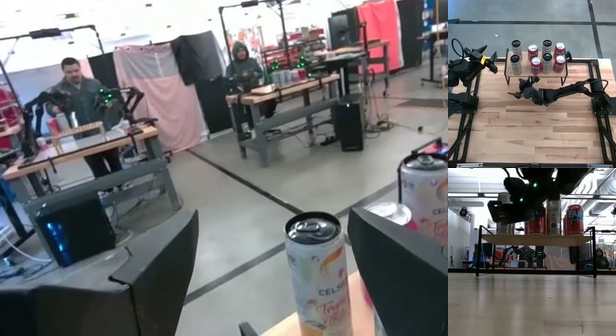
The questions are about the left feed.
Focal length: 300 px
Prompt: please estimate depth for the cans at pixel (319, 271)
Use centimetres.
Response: Close to 27 centimetres.

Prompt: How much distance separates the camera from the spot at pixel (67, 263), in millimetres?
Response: It's about 2667 millimetres away.

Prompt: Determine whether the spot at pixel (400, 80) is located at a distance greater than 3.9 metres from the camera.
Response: Yes.

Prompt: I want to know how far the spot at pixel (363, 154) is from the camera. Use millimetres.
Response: 3250 millimetres, roughly.

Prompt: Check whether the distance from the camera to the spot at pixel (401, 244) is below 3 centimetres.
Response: No.

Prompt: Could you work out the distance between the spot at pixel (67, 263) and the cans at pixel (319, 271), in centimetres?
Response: About 288 centimetres apart.

